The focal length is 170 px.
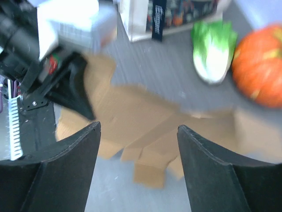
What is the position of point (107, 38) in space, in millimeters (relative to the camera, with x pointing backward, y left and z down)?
(-150, 30, -59)

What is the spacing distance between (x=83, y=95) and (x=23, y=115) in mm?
385

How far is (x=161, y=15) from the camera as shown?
0.47 metres

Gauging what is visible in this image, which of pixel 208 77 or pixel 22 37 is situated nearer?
pixel 22 37

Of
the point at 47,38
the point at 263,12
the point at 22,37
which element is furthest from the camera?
the point at 263,12

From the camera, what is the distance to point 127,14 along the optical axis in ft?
1.65

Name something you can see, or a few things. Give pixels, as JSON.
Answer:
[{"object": "box", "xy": [145, 128]}]

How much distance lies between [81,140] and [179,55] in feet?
1.67

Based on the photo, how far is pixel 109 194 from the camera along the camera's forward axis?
16.69 inches

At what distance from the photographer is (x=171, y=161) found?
1.374 ft

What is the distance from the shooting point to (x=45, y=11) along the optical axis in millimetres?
136

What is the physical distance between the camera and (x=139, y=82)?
524 mm

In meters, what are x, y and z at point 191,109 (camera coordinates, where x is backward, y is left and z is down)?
(-0.491, -0.142, 0.010)

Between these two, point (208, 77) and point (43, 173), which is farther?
point (208, 77)

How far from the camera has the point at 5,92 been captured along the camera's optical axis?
0.53 metres

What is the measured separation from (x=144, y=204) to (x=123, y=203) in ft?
0.17

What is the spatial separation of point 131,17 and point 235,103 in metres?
0.39

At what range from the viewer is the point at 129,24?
0.53 metres
